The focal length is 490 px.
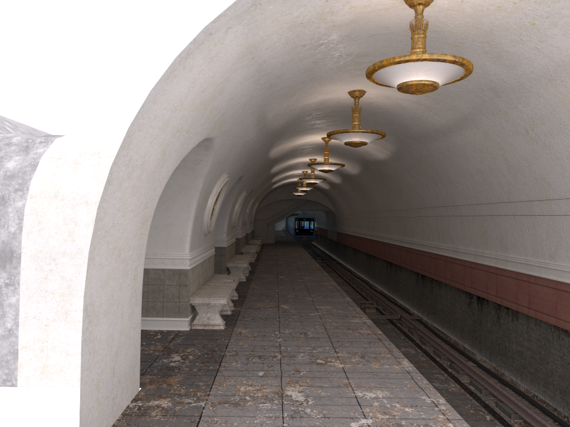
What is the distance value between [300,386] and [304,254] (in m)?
19.1

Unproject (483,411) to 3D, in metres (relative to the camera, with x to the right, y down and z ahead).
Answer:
(3.11, 3.10, 7.74)

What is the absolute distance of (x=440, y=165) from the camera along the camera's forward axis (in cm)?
1065

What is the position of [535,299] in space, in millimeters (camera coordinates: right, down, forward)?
(4042, 1389, 7974)

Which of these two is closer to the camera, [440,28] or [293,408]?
[293,408]

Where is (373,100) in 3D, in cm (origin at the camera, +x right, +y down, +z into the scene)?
(162, -206, 900)

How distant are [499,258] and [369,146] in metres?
5.13

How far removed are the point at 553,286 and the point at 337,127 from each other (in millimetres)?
6003

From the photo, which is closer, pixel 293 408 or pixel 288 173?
pixel 293 408

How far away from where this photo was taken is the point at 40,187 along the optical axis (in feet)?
17.5

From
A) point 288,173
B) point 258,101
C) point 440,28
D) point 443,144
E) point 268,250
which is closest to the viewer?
point 440,28

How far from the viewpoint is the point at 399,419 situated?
4.52 metres

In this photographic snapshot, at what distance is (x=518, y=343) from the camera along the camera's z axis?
8689 mm

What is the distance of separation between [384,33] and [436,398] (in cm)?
408

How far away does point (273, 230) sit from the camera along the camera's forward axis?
34.9 metres

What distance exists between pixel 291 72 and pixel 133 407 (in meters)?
4.34

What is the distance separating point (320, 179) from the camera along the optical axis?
1785cm

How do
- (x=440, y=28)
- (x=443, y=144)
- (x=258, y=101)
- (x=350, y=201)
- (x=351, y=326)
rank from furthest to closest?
1. (x=350, y=201)
2. (x=443, y=144)
3. (x=351, y=326)
4. (x=258, y=101)
5. (x=440, y=28)

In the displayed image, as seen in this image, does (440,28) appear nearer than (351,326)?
Yes

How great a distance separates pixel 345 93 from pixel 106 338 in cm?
601

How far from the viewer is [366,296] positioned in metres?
18.2

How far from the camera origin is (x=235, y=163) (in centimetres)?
979

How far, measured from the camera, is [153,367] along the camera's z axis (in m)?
5.89
